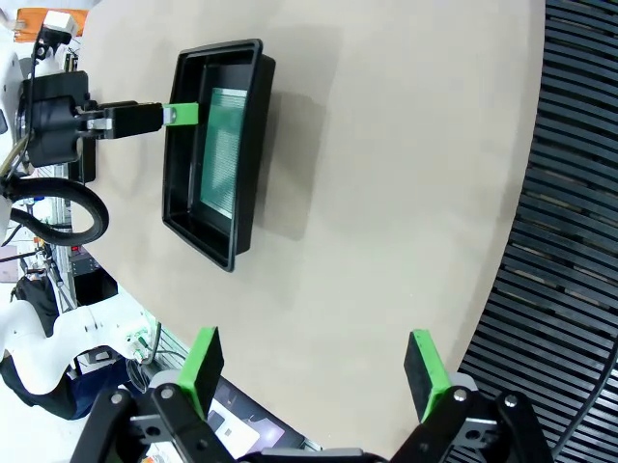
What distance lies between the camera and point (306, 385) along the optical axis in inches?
13.26

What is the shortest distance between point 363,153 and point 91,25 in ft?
2.539

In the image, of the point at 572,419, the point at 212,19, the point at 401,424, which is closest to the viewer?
the point at 572,419

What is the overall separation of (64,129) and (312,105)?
0.225 meters

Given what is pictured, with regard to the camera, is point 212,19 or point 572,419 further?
point 212,19

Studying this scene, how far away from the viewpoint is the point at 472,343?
8.23 inches

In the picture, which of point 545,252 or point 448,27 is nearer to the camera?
point 545,252

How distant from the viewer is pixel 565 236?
0.538 feet

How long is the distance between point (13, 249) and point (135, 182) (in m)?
2.404

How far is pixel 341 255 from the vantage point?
0.284 metres

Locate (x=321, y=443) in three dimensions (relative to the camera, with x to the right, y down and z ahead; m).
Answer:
(0.014, 0.227, 0.341)

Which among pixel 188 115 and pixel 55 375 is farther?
pixel 55 375

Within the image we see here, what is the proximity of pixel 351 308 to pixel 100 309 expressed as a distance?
0.760m

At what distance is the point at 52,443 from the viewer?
152.3cm

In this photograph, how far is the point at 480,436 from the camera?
0.092m

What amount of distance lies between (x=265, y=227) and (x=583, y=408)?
0.312 meters

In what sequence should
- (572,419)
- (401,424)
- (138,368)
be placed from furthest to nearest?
1. (138,368)
2. (401,424)
3. (572,419)

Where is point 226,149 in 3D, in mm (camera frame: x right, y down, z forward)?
(-78, -87, 315)

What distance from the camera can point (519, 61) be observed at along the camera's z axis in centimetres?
17.2

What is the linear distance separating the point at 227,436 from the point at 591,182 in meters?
0.669

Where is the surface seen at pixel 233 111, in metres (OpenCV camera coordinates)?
(-0.069, -0.120, 0.299)

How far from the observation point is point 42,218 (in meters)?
1.432

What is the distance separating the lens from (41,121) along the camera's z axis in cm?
22.6
